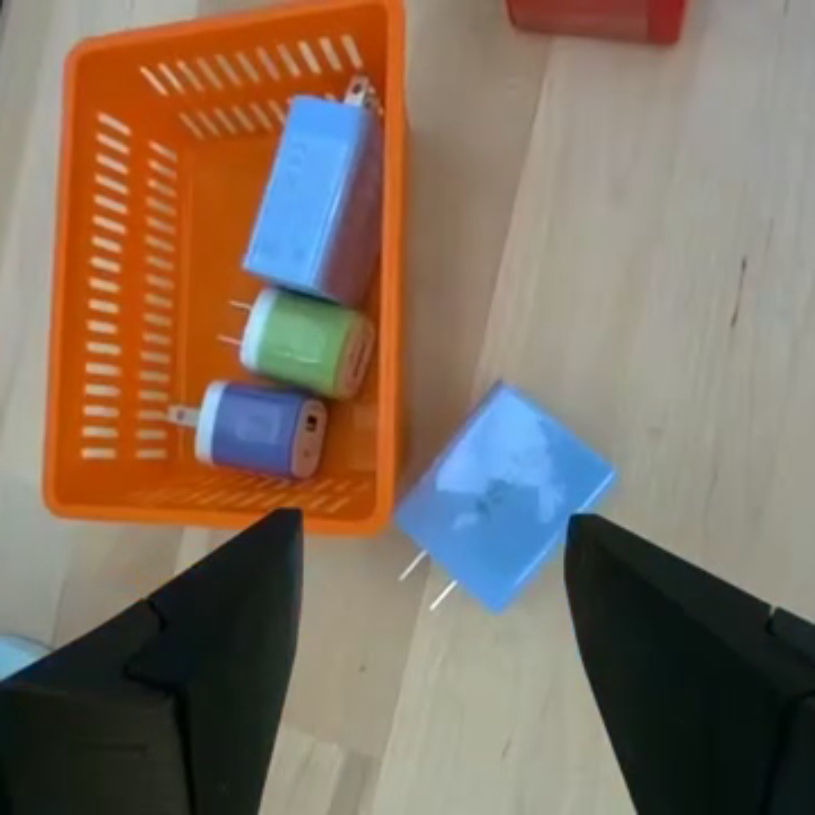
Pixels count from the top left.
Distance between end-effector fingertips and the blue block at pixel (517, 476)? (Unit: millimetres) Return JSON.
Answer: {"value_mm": 110}
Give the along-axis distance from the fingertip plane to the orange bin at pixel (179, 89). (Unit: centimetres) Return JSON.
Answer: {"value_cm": 17.5}
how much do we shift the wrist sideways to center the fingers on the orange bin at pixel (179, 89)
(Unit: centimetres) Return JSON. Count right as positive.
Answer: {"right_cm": -7.4}
